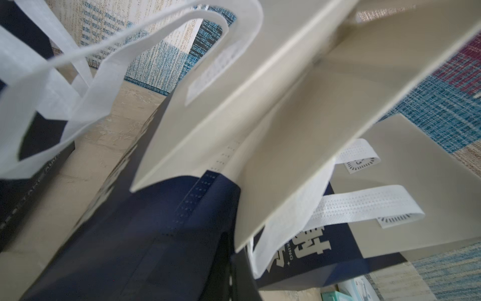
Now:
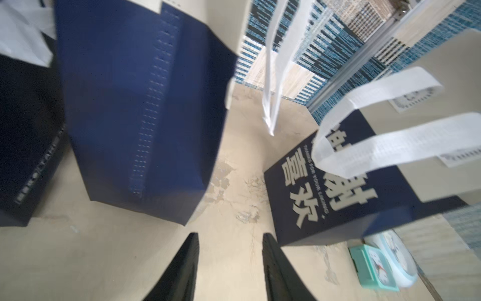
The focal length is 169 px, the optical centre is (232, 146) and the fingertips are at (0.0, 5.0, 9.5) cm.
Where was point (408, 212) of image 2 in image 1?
[365, 264]
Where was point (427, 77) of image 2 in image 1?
[369, 149]
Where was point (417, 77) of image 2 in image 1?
[362, 148]
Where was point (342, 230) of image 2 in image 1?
[306, 277]
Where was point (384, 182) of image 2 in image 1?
[336, 237]
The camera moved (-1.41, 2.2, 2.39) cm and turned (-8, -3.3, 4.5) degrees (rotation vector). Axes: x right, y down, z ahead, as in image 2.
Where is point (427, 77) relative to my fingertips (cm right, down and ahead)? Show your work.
Match in image 1: (369, 149)
Lens distortion: small
With the camera's turn undone = (369, 149) rotated by (8, 3.3, -4.5) degrees = (387, 113)
Parallax in x = 387 - 427 = -40 px
Pixels from centre = 387 - 232 = 155 px
Depth = (focal length * move right - pixels from centre * move ahead) / parallax = (169 * (-1.41) - 155 * 2.39) / (-40) = (-238.29 - 370.45) / (-40) = -608.74 / (-40) = 15.2 cm
Right of the camera: about 17.6 cm
Down from the camera: about -5.8 cm
From the fingertips = (right, down, depth) - fingertips = (17.6, -5.8, 15.2) - (0.0, 5.0, 9.5) = (17.6, -10.8, 5.7) cm
If I closed now, would that point be between the fingertips? no
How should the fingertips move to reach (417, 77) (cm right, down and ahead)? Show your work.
Match in image 1: (362, 148)
Lens distortion: small
With the camera's turn undone = (362, 148) rotated by (8, 3.3, -4.5) degrees = (379, 113)
Parallax in x = 379 - 417 = -38 px
Pixels from centre = 379 - 232 = 147 px
Depth = (focal length * move right - pixels from centre * move ahead) / parallax = (169 * (-1.41) - 147 * 2.39) / (-38) = (-238.29 - 351.33) / (-38) = -589.62 / (-38) = 15.5 cm
Right of the camera: about 17.1 cm
Down from the camera: about -5.9 cm
From the fingertips = (right, down, depth) - fingertips = (17.1, -5.9, 15.5) - (0.0, 5.0, 9.5) = (17.1, -10.9, 6.0) cm
If I closed now, would that point be between the fingertips? no
